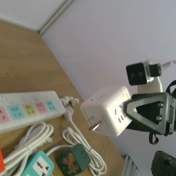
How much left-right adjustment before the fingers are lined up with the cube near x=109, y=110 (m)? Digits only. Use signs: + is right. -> 0.048
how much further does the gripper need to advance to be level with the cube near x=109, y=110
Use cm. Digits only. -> 12.3
